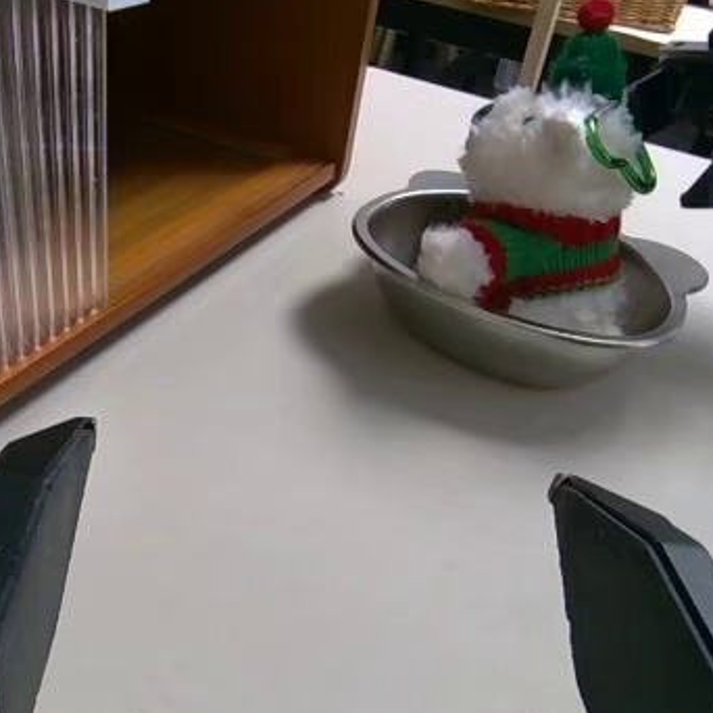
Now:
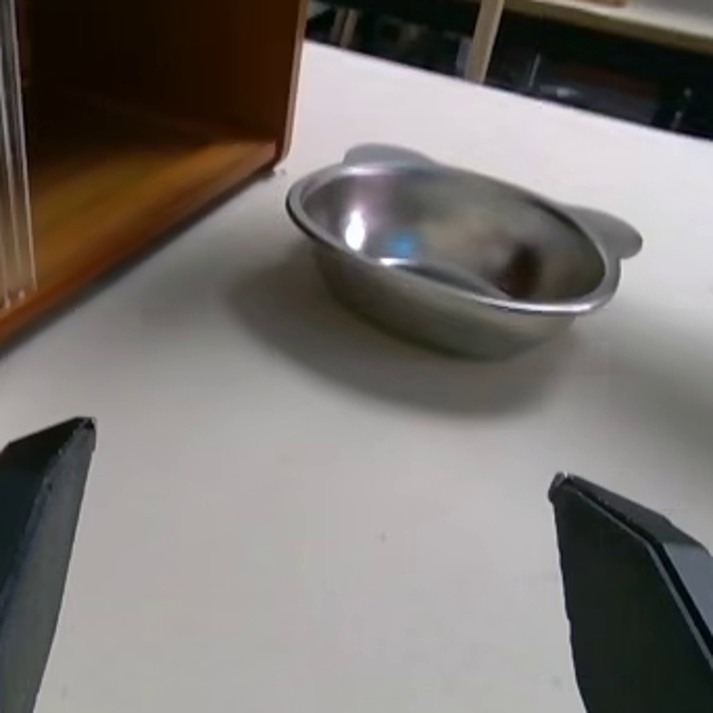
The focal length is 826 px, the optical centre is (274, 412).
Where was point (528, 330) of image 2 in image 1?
[591, 361]
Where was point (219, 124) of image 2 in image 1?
[281, 145]
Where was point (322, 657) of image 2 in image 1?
[393, 682]
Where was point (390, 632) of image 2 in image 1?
[460, 660]
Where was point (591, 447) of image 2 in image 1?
[655, 480]
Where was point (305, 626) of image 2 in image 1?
[375, 650]
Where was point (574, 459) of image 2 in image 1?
[638, 492]
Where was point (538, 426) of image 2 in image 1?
[602, 457]
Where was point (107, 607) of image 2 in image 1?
[181, 624]
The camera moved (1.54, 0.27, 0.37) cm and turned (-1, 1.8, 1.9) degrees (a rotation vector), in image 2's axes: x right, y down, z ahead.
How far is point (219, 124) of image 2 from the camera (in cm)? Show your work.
Same point in image 1: (281, 145)
Lens distortion: small
With the camera's turn undone = (281, 145) rotated by (1, -1.8, -1.9) degrees = (246, 129)
Parallax in x = 246 - 219 = 27 px
Pixels from centre = 246 - 274 = -28 px
Depth = (focal length · move right - pixels from centre · move ahead) / parallax = (826 · 1.54 - (-28) · 0.37) / 27 = (1272.04 - (-10.36)) / 27 = 1282.4 / 27 = 47.5 cm
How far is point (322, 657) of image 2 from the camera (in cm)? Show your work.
Same point in image 1: (393, 682)
Lens distortion: small
With the camera's turn undone = (393, 682) rotated by (1, -1.8, -1.9) degrees = (375, 661)
Parallax in x = 375 - 322 = 53 px
Pixels from centre = 375 - 274 = 101 px
Depth = (focal length · move right - pixels from centre · move ahead) / parallax = (826 · 1.54 - 101 · 0.37) / 53 = (1272.04 - 37.37) / 53 = 1234.67 / 53 = 23.3 cm
